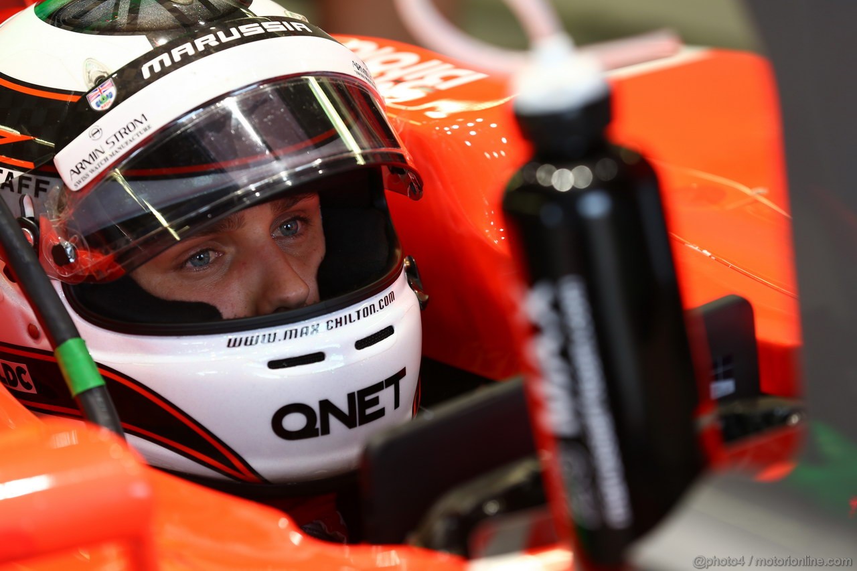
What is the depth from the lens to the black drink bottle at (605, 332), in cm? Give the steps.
Opposite edges: (533, 112), (623, 567)
Actual span across the line of sight ≈ 18.4 cm
Apparent span = √((623 − 533)² + (567 − 112)²) = 464 px
Focal length ≈ 3710 px
Depth = focal length × actual span ÷ apparent span = 3710 × 18.4 ÷ 464 = 147.1 cm
